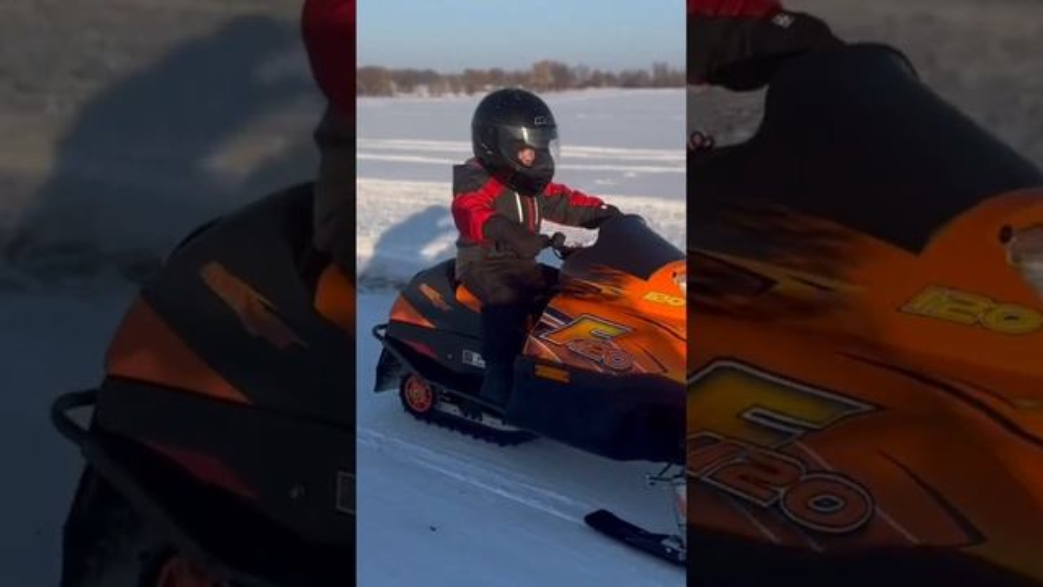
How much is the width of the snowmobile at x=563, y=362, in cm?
Maybe 80.6 centimetres.
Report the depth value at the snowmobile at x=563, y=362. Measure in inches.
174.0 inches, roughly.
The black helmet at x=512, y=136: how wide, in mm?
Around 261 millimetres, I'd say.
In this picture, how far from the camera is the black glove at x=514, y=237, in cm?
Maybe 435.1 centimetres.
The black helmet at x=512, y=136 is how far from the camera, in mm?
About 3998 millimetres.
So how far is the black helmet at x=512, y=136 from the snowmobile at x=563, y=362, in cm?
About 71.2 centimetres.
